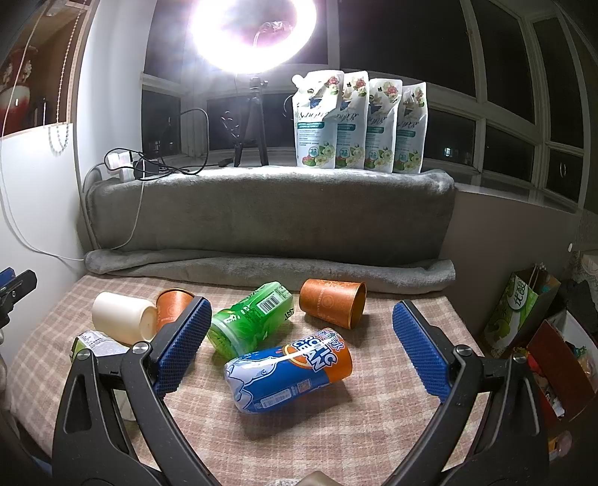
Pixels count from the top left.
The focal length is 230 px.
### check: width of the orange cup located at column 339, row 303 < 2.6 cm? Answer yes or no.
no

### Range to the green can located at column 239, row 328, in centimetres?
24.3

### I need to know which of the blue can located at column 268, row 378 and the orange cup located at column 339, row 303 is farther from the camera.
orange cup

